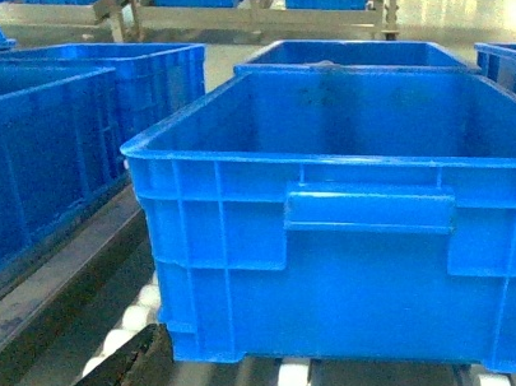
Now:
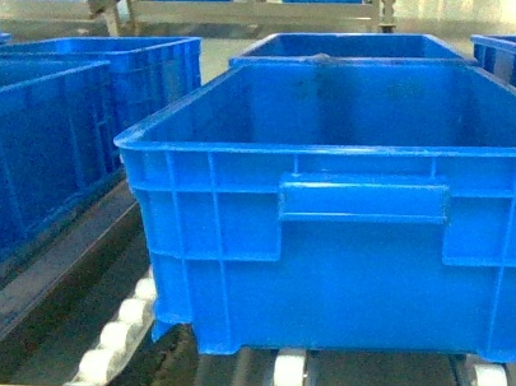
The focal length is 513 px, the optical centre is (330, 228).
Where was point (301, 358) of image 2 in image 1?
[305, 367]
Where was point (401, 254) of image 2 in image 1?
[406, 263]
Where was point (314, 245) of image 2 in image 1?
[319, 254]
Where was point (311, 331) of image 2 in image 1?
[315, 340]
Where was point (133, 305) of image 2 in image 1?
[136, 312]
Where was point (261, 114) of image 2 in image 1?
[265, 121]
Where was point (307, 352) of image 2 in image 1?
[311, 361]
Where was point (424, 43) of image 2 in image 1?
[428, 51]
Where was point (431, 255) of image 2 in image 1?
[436, 265]
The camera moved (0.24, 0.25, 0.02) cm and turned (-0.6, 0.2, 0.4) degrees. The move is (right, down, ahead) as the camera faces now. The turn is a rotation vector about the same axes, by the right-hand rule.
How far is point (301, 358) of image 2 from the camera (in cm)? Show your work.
Same point in image 1: (305, 367)
Lens distortion: small
Corrected for the turn = (305, 367) rotated by (0.6, -0.2, -0.4) degrees = (304, 361)
Shift in x = 304 - 301 = 3 px, too small to triangulate
Estimated depth ≈ 38.4 cm
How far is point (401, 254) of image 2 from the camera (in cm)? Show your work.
Same point in image 1: (406, 263)
Lens distortion: small
Corrected for the turn = (406, 263) rotated by (0.6, -0.2, -0.4) degrees = (404, 257)
Shift in x = 404 - 401 = 3 px, too small to triangulate
Estimated depth ≈ 34.0 cm
